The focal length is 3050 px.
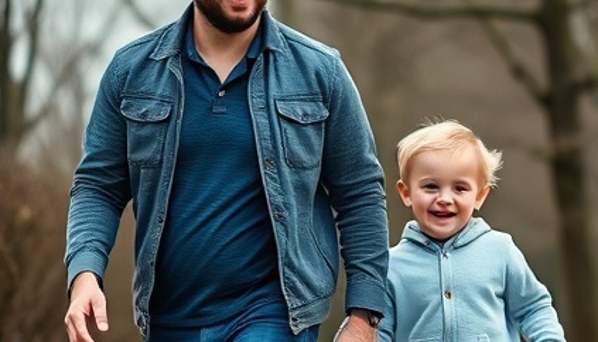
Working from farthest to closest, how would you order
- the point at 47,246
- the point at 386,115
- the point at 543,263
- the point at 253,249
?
the point at 543,263 → the point at 386,115 → the point at 47,246 → the point at 253,249

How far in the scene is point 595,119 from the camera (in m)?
60.5

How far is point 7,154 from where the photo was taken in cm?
1868

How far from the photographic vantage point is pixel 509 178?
6408 centimetres

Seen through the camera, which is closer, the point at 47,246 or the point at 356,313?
the point at 356,313

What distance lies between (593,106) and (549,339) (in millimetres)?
50959

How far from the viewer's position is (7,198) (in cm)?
1697

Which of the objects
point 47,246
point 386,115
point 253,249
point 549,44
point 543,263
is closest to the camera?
point 253,249

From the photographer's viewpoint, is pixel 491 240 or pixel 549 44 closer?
pixel 491 240

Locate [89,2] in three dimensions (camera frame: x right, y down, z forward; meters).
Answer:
(-3.42, -2.76, 50.04)

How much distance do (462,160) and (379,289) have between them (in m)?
1.02

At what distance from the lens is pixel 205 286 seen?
844 centimetres

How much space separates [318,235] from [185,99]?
57cm

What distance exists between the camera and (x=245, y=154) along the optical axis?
27.7ft

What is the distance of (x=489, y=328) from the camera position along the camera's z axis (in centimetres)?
970

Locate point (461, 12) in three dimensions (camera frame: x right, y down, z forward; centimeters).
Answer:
(157, -154, 2949)

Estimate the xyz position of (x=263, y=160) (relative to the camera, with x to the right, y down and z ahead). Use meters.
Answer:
(-0.10, -0.03, 8.35)

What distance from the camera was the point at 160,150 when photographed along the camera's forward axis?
8.44 metres

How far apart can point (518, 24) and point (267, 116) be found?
1863 inches

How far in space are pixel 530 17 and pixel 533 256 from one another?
41073mm

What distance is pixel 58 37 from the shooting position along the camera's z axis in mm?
48807

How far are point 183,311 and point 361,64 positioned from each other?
132ft

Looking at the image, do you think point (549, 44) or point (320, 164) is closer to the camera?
point (320, 164)
